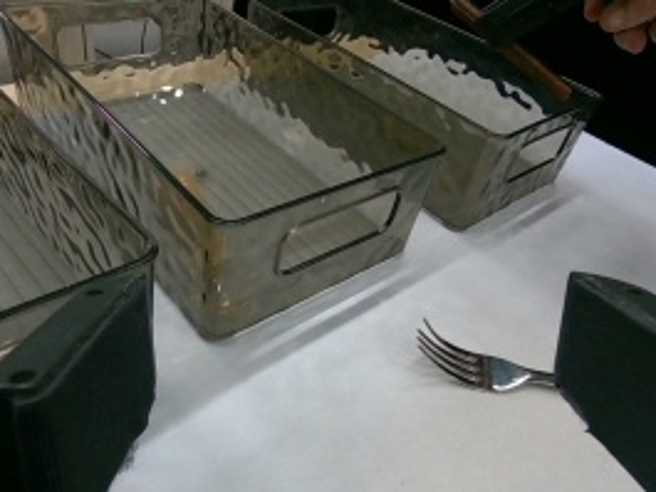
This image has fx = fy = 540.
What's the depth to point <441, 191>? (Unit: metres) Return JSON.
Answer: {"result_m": 0.374}
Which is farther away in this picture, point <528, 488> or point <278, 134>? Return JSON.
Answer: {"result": "point <278, 134>"}
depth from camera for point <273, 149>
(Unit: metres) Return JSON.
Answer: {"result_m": 0.412}
